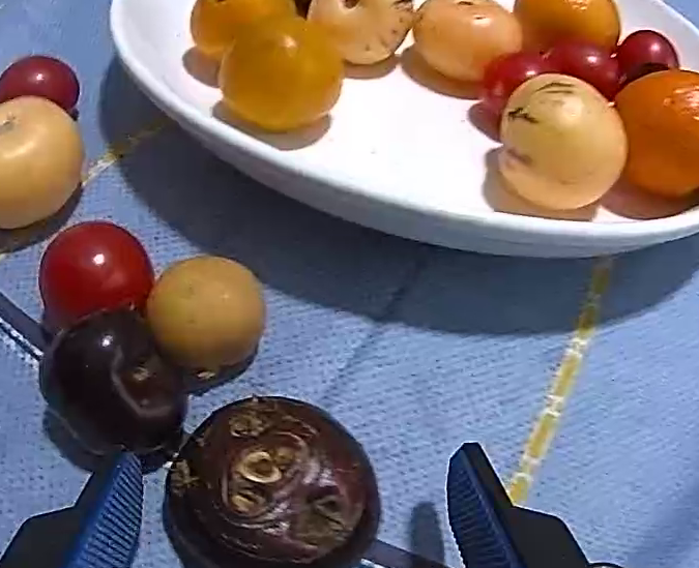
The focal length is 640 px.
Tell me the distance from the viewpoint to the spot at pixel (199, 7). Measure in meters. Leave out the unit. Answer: 0.203
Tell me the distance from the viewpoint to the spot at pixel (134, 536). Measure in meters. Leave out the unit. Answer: 0.116
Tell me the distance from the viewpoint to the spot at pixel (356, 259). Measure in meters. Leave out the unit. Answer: 0.183
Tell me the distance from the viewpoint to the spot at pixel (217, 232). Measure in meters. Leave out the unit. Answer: 0.184
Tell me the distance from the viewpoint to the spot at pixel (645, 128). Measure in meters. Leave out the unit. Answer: 0.176
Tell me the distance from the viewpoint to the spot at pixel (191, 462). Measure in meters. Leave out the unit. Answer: 0.118
